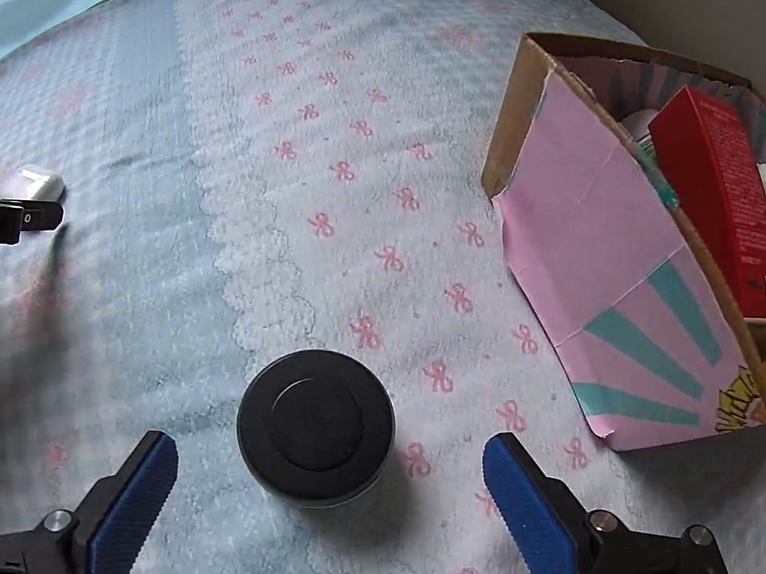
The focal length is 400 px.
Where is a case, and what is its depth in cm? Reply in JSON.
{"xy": [40, 184], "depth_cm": 22.0}
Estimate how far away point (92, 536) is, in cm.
6.3
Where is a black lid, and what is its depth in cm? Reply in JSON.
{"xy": [316, 427], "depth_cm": 13.1}
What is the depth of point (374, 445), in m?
0.132
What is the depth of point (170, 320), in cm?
19.0
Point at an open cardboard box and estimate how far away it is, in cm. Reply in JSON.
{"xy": [592, 248], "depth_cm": 12.8}
